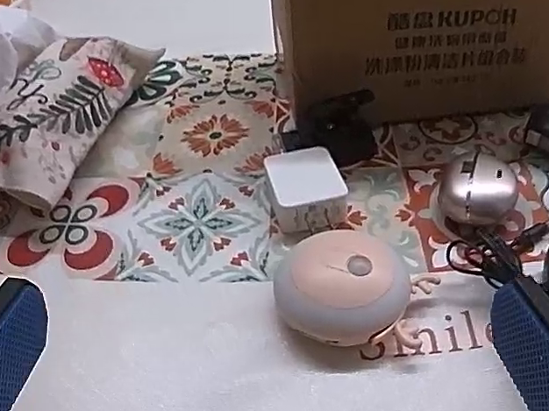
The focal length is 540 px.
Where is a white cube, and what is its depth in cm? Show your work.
Location: (303, 190)
Endpoints: (269, 199), (344, 181)
Span in the image = √((344 − 269)² + (199 − 181)²) = 77 px
Physical span ≈ 4.7 cm
Depth = focal length × physical span / span in the image = 540 × 4.7 / 77 = 33.0 cm
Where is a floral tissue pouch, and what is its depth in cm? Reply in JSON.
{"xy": [37, 111], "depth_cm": 35.7}
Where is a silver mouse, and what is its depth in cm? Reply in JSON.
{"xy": [479, 187], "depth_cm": 30.2}
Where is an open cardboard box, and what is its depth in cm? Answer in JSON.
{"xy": [424, 11], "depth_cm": 35.3}
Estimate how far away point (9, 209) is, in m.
0.357
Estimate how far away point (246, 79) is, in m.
0.491
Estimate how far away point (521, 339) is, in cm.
9.3
